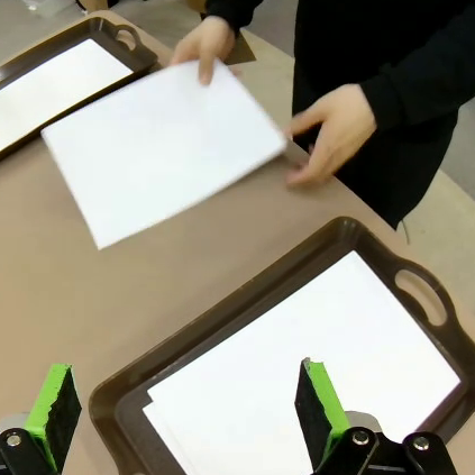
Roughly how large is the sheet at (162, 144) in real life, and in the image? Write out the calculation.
Physical size ~ 29.2 cm
Opposite edges: (71, 189), (252, 100)
Size in pixels = sqrt((252 - 71)**2 + (189 - 100)**2) = 202 px
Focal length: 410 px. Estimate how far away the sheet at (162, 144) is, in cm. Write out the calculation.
Distance = focal length * physical size / size in pixels = 410 * 29.2 / 202 = 59.3 cm
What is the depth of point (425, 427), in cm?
36.1
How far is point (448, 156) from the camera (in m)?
1.60
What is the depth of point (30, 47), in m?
0.80
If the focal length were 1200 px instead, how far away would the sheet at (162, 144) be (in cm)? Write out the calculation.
Distance = focal length * physical size / size in pixels = 1200 * 29.2 / 202 = 173.5 cm
